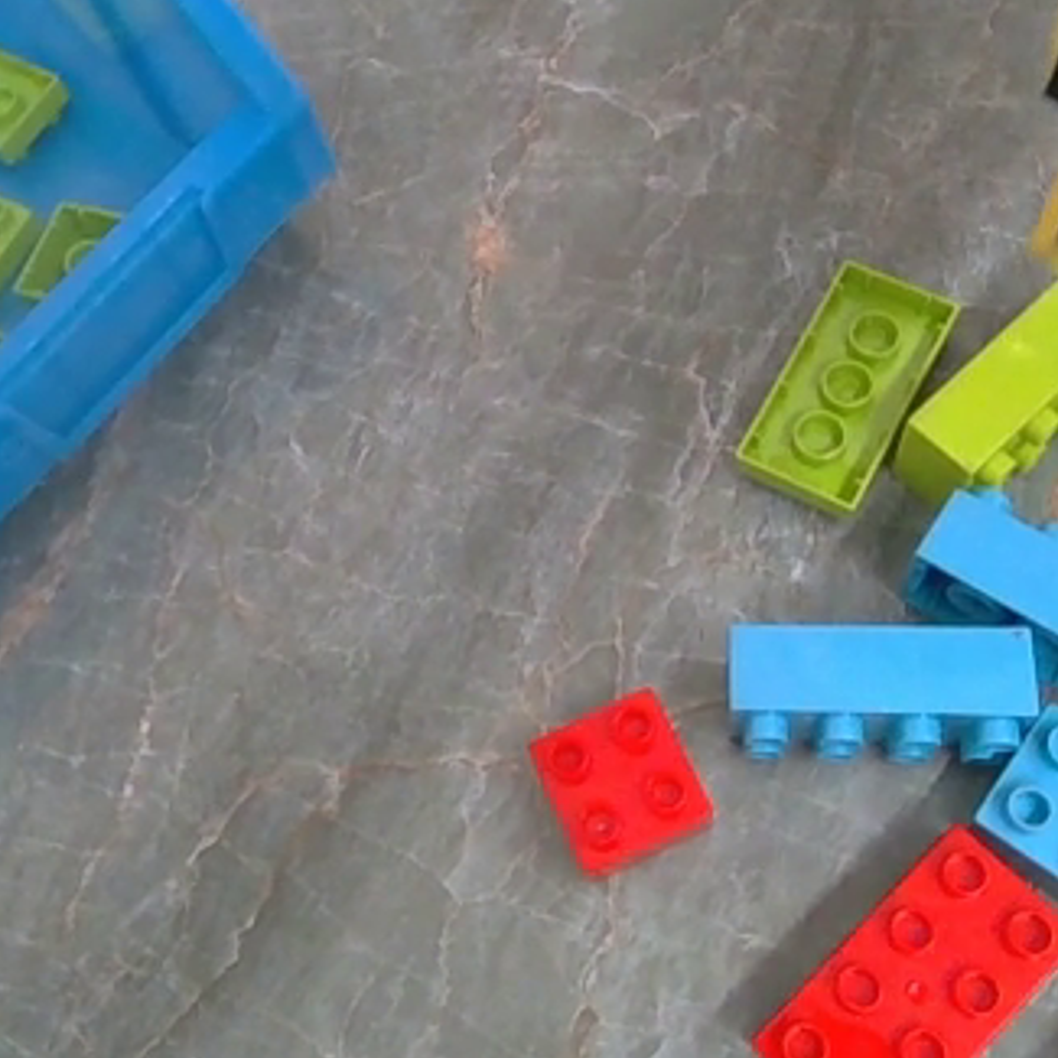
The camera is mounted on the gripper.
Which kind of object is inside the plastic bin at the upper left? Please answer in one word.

Bricks

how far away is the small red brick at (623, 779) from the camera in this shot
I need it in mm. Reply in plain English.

The camera sees the small red brick at (623, 779) at a depth of 285 millimeters.

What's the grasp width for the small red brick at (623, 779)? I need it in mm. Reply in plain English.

Side to side, the width of the small red brick at (623, 779) is about 32 millimeters.

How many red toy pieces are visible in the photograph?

There are two red toy pieces visible.

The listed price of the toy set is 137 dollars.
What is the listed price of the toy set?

137 dollars

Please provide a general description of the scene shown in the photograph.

Several plastic toy bricks in red, light blue and lime green lie on a grey, veined, marble-like surface, mostly towards the right. At the upper left, part of a blue plastic bin is visible with green bricks inside it.

